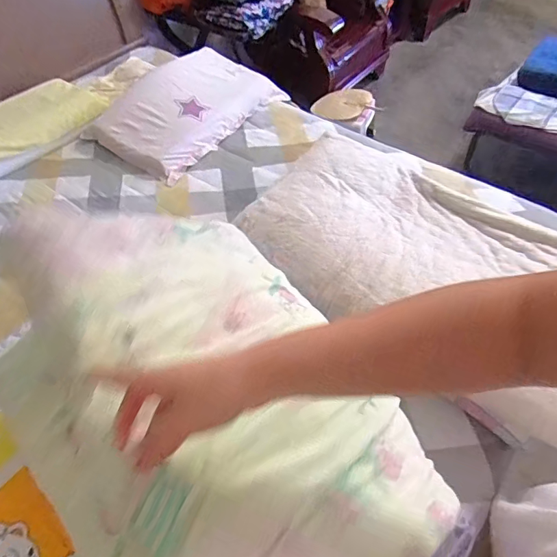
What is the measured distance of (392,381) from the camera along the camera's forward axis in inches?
13.86

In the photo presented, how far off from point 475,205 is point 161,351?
0.90 meters

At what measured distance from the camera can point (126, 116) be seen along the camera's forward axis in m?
1.54

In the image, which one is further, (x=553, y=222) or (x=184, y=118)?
(x=184, y=118)

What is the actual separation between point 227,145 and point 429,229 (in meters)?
0.79

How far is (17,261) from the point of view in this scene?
1284 mm

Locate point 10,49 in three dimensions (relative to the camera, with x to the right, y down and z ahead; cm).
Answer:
(-112.2, -95.8, 190.2)

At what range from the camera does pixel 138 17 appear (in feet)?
6.59

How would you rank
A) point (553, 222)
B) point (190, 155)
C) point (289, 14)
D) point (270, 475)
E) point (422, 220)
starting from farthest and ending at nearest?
1. point (289, 14)
2. point (190, 155)
3. point (553, 222)
4. point (422, 220)
5. point (270, 475)

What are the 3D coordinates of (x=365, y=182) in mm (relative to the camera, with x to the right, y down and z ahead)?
(224, -246, 1151)

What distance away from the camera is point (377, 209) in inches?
43.76

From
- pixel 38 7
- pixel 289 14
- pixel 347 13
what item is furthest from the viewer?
pixel 347 13

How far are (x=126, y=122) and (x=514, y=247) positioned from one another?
4.156 ft

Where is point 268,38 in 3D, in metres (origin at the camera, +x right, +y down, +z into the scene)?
(-0.045, -1.147, 2.159)

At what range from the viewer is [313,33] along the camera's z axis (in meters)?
2.12

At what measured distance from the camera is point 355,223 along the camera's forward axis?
106.2cm

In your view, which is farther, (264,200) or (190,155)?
(190,155)

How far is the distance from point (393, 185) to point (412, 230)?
155 millimetres

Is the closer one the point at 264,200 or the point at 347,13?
the point at 264,200

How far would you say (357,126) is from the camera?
2120 millimetres

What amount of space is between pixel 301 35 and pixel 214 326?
2.05 m

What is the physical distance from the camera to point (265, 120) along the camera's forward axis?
1.67 metres

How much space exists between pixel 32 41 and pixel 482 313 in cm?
221.1
